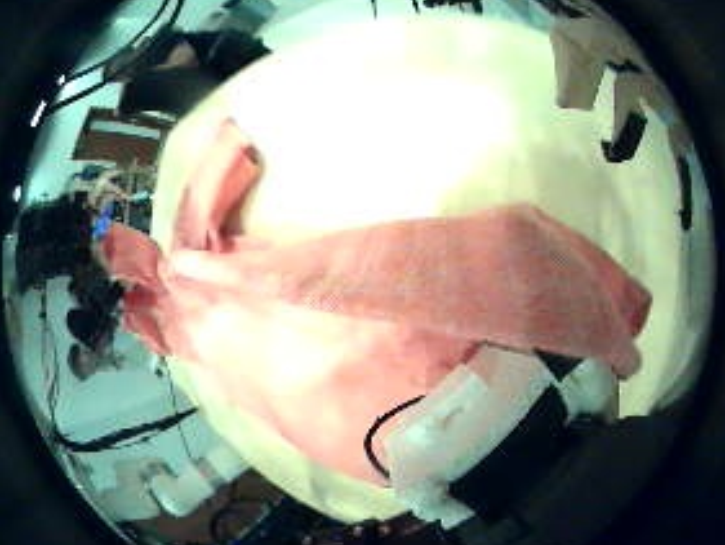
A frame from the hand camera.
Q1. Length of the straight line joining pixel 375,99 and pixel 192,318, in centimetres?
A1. roughly 30.1 centimetres

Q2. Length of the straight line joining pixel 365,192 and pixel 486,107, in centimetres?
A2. roughly 9.7 centimetres

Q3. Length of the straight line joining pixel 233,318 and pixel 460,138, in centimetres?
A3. roughly 23.7 centimetres

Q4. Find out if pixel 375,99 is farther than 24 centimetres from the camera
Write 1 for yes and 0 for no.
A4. 0

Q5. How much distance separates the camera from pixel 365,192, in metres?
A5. Roughly 0.118 metres.

